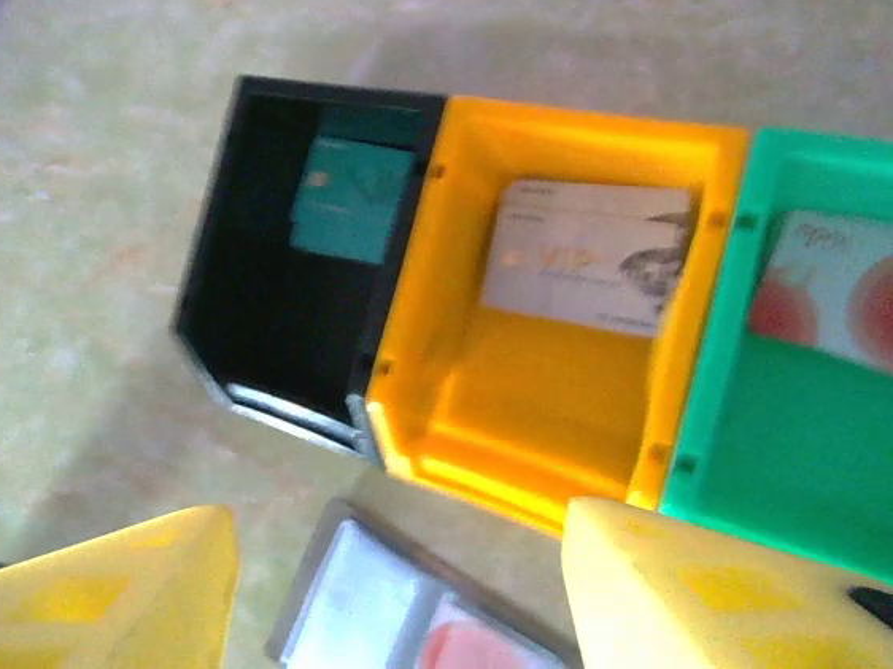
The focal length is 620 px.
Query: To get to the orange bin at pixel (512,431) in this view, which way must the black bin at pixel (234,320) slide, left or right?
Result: right
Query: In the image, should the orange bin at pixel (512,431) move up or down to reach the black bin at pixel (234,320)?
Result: up
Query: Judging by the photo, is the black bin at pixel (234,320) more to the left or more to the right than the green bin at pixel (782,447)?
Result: left
